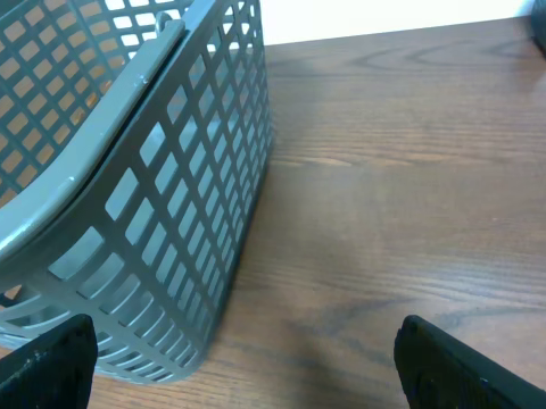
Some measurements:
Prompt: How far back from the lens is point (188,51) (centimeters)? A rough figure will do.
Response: The depth is 20 cm.

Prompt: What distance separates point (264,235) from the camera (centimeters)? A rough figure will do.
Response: Looks like 44 cm.

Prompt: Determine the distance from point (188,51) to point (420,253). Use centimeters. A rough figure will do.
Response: I get 31 cm.

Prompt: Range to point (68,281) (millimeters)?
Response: Roughly 159 mm.

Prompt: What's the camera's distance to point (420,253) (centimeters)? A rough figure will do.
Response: About 39 cm from the camera.

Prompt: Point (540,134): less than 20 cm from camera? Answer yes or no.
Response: No

